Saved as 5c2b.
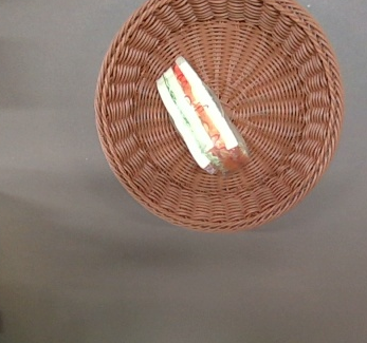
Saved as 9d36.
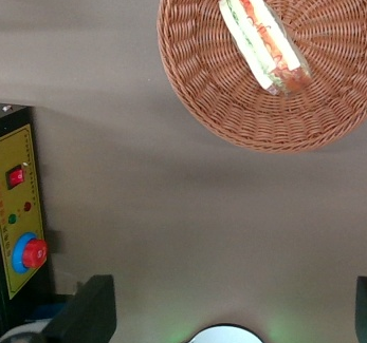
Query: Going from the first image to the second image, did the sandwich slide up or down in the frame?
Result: up
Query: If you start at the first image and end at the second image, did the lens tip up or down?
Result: down
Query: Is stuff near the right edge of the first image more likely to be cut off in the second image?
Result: yes
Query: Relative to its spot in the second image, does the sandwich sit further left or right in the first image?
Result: left
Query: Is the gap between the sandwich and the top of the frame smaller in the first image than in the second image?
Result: no
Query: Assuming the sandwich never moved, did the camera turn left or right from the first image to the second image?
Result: left
